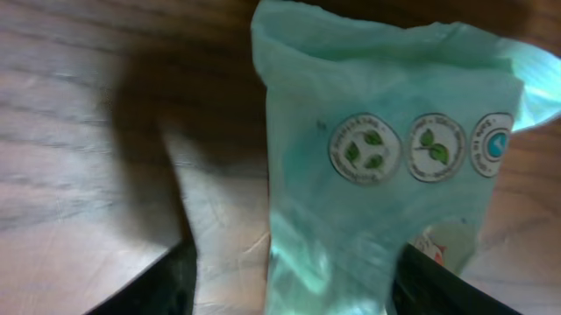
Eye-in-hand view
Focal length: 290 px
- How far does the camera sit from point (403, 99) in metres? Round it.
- 0.08 metres
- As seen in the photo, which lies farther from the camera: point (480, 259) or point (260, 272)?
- point (480, 259)
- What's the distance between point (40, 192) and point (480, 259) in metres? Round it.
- 0.19 metres
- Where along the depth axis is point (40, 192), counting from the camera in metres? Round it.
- 0.07 metres
